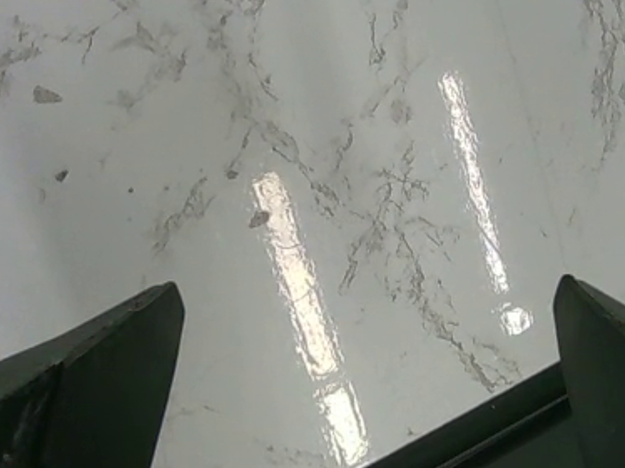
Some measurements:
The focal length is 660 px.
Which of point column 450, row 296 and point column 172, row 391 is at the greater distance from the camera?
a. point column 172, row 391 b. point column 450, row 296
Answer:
b
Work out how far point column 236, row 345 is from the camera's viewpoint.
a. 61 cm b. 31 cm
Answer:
b
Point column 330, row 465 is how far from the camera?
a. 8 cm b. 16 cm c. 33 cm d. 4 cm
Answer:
c
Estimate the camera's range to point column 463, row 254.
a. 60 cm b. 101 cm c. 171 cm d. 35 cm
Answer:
d
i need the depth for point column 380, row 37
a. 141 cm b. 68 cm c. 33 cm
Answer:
c
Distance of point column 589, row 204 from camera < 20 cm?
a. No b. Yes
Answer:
a
